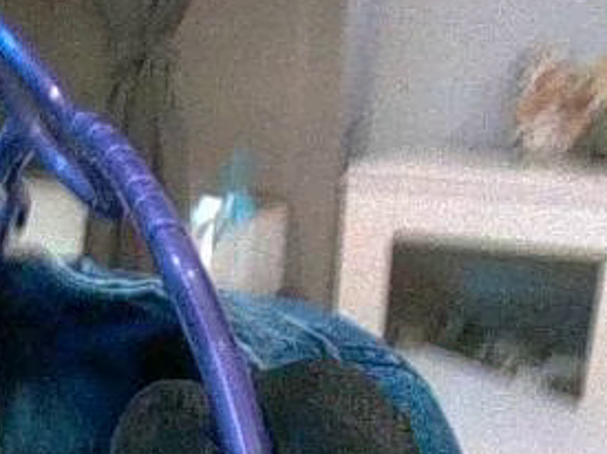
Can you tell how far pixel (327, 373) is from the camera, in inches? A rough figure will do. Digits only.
3
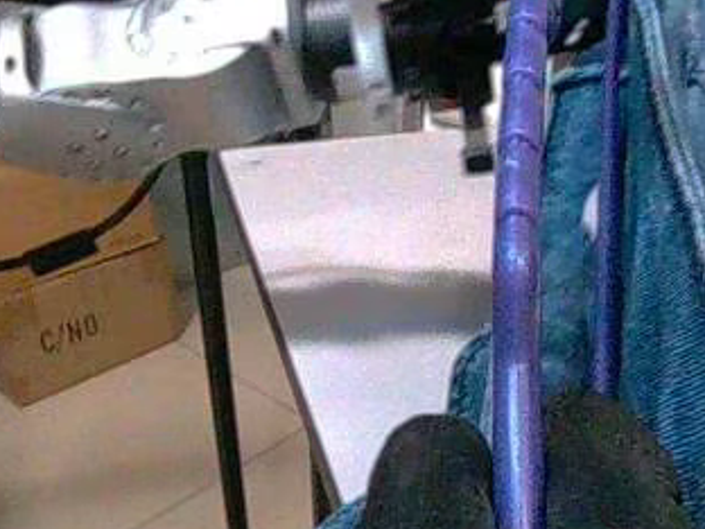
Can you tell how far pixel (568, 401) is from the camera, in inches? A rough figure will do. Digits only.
3
